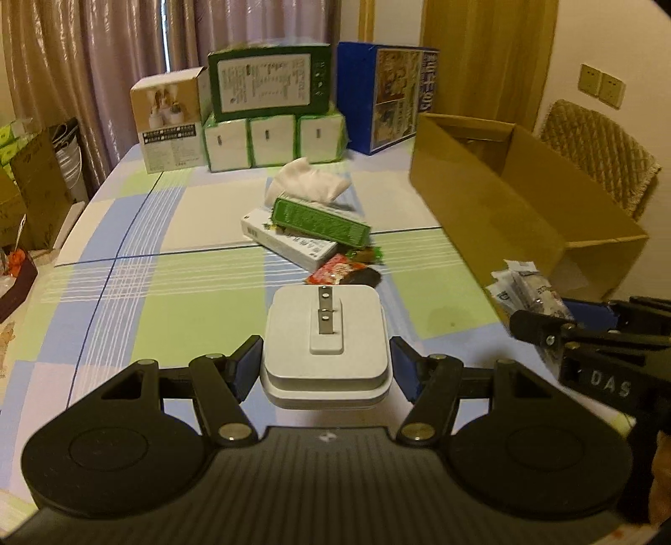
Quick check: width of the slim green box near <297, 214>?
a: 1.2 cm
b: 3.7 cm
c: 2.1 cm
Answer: b
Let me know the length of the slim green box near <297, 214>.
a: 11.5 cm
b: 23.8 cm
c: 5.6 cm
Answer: a
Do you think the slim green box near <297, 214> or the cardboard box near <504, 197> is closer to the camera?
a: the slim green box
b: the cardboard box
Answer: b
